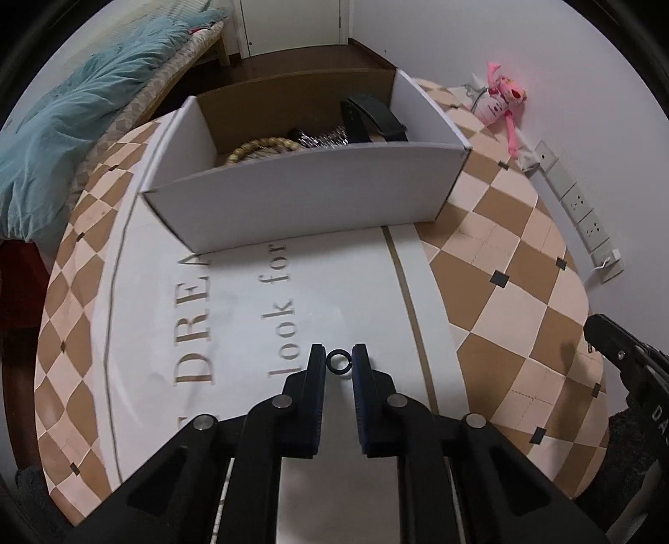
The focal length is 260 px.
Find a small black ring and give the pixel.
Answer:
[338, 363]

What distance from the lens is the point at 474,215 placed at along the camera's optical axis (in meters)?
0.180

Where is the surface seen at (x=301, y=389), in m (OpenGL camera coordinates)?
(-0.012, -0.037, -0.085)

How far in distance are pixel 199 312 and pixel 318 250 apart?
0.088 metres

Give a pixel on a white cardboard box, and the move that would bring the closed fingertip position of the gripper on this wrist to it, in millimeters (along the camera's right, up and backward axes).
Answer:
(305, 196), offset (-17, 82, -2)

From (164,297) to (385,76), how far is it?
9.62 inches

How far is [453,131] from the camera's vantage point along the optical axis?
0.117m

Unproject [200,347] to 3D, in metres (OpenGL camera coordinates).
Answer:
(-0.084, -0.038, -0.139)

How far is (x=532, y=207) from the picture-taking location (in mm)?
188

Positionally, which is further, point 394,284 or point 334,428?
point 394,284

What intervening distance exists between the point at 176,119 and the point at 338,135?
0.141 meters

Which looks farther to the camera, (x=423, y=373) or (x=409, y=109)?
(x=409, y=109)

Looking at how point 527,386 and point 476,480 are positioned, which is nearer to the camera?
point 476,480

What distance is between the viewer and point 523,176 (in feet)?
0.672

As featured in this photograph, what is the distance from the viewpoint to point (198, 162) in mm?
166

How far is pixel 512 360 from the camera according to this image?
135 millimetres

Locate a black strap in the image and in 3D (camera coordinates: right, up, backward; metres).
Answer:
(374, 114), at (0.026, 0.119, -0.151)

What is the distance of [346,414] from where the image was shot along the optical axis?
127 millimetres

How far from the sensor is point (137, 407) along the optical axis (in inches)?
4.70

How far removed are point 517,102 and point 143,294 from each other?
0.908 meters

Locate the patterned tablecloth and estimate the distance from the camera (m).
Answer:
(501, 260), 0.164 m
